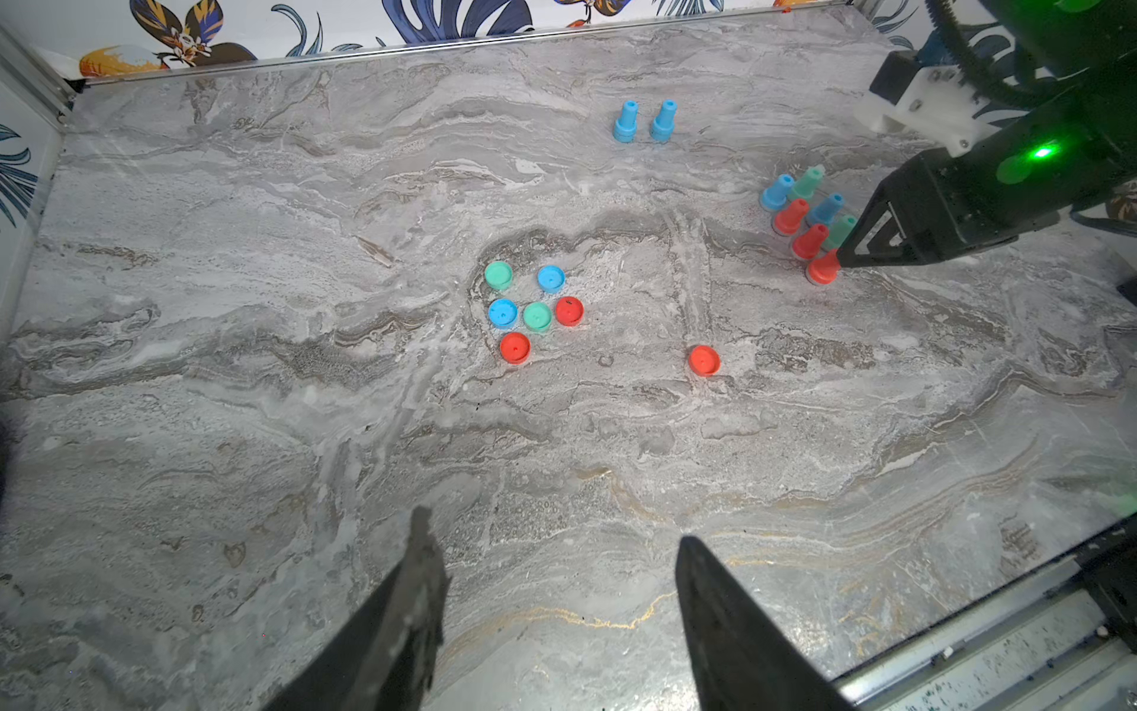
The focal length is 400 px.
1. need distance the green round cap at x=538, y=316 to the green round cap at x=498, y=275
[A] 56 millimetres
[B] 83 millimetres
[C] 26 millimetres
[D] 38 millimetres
A
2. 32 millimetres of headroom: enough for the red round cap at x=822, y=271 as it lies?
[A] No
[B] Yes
B
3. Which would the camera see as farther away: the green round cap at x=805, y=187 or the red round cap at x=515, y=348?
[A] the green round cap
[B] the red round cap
A
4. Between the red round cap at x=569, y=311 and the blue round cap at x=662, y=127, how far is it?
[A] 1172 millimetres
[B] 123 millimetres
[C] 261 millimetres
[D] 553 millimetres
C
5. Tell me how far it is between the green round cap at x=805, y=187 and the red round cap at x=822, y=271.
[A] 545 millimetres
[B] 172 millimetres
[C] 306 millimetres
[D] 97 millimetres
D
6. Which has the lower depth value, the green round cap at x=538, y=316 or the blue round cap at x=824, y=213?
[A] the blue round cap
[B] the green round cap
B
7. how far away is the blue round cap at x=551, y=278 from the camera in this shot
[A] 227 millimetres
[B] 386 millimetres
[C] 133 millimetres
B
